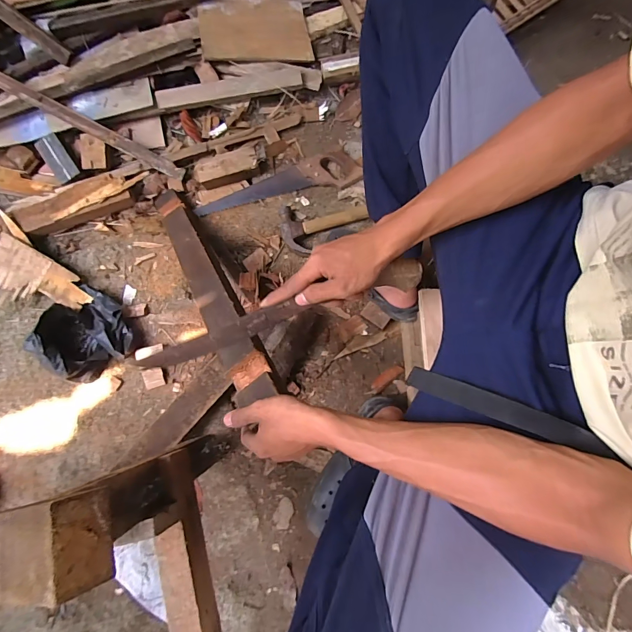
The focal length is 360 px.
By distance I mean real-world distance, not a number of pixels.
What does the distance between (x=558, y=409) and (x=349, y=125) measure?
77.8cm

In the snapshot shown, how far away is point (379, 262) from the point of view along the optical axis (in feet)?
1.301

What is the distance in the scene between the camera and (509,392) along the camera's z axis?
373 mm

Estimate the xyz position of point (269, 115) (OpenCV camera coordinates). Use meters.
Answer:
(-0.114, -0.499, 0.876)

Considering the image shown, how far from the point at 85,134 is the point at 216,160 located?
0.301m

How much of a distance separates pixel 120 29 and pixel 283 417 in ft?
3.164

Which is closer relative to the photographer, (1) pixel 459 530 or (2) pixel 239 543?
(1) pixel 459 530

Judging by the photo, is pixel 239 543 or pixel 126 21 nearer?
pixel 239 543

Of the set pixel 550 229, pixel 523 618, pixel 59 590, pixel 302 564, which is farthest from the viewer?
pixel 302 564

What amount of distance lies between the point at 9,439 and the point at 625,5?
1871 mm

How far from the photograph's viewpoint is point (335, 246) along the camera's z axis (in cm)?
40.8

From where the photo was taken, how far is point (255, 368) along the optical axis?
19.98 inches

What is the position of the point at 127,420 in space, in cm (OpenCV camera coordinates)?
(-38.1, 20.9, 74.1)

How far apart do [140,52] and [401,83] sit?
0.712 metres

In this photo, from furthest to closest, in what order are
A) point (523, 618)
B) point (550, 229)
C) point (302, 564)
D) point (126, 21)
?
point (126, 21)
point (302, 564)
point (550, 229)
point (523, 618)

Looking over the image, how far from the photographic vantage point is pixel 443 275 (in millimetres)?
417

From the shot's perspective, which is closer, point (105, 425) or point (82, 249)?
point (105, 425)

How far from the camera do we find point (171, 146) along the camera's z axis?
837 mm

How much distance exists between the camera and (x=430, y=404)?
1.335 feet

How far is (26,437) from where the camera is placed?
73.6cm

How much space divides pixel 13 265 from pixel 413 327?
0.854 m

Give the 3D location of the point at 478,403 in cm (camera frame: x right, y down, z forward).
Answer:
(16.7, 8.9, 38.1)

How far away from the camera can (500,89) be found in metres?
0.402
